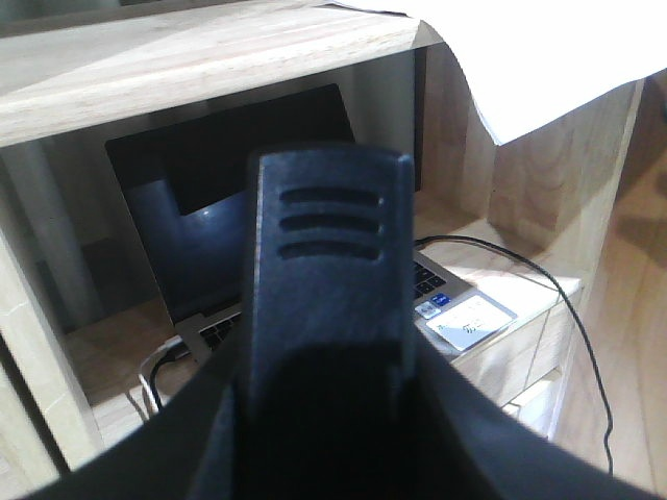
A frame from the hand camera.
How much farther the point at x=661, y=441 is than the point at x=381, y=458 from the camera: 69.9 centimeters.
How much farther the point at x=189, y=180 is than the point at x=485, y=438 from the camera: 50.6 centimeters.
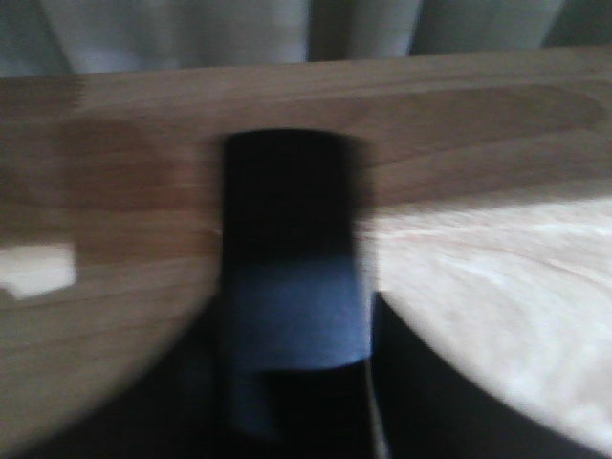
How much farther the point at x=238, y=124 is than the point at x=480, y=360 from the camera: 5.4 centimeters.
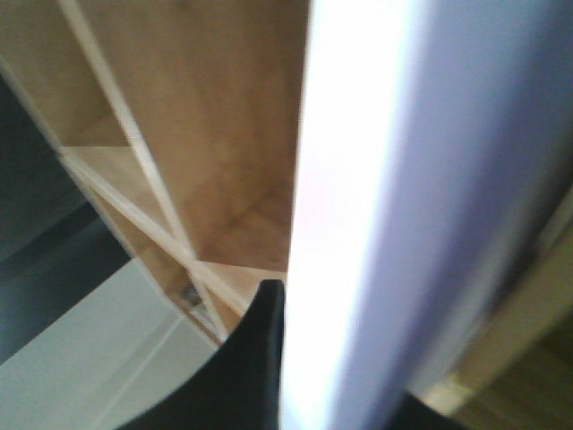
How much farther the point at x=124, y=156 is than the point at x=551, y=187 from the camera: 59.0 centimeters.
